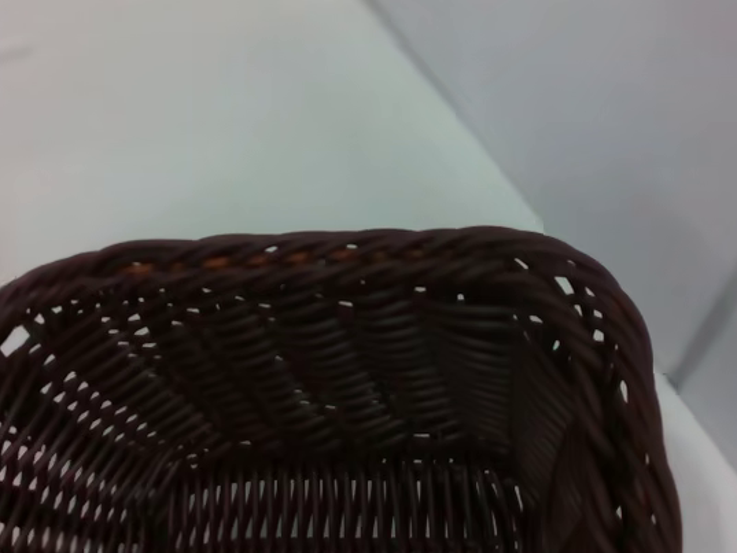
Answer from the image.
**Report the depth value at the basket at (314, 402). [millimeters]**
310 mm, roughly.

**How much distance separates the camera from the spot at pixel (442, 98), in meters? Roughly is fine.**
The camera is 0.45 m from the spot at pixel (442, 98).

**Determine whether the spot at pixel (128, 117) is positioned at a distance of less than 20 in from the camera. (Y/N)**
Y

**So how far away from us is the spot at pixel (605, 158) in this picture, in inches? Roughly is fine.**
Estimated at 13 in.

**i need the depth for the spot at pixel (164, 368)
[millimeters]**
About 296 mm.

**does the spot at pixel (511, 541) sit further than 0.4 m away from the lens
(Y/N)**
N

